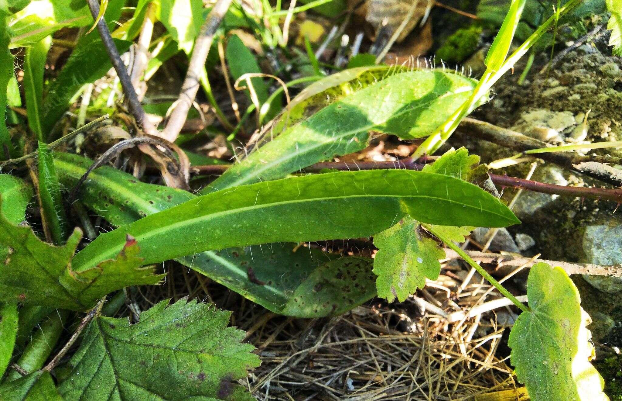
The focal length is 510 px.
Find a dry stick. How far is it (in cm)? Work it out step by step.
Pixel: (75, 334)
Edge pixels: (47, 370), (105, 297)
Span in the image = sqrt((105 - 47)**2 + (370 - 297)**2) = 93 px
Actual span ~ 2.5 cm
Distance from the camera = focal length * actual span / span in the image = 510 * 2.5 / 93 = 13.7 cm
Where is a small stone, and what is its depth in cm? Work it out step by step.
Pixel: (497, 241)
Edge pixels: (473, 232), (519, 250)
Span in the image = sqrt((519 - 473)**2 + (250 - 232)**2) = 49 px
Actual span ~ 1.7 cm
Distance from the camera = focal length * actual span / span in the image = 510 * 1.7 / 49 = 17.7 cm
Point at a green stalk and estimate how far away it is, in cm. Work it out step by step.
Pixel: (476, 266)
Edge pixels: (423, 224), (528, 311)
Span in the image = sqrt((528 - 423)**2 + (311 - 224)**2) = 136 px
Actual span ~ 3.6 cm
Distance from the camera = focal length * actual span / span in the image = 510 * 3.6 / 136 = 13.5 cm
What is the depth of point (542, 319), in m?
0.133
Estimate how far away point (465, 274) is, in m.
0.170
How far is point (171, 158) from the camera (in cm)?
16.6
